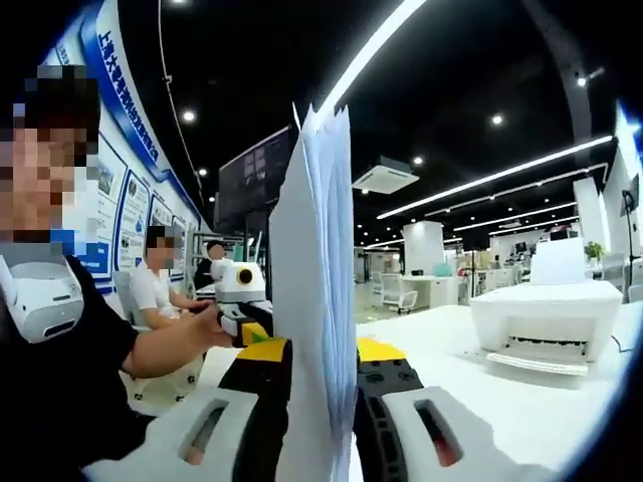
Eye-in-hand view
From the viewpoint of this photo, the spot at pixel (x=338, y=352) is 8.2 cm away.
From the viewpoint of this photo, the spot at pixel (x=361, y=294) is 508.0 cm away.
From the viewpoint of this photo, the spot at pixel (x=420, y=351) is 47.1 cm away.
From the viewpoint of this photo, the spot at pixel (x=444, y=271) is 377.5 cm away.
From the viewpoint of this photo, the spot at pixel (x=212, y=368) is 37.4 cm away.
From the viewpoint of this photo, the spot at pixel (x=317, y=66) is 163.3 cm away.
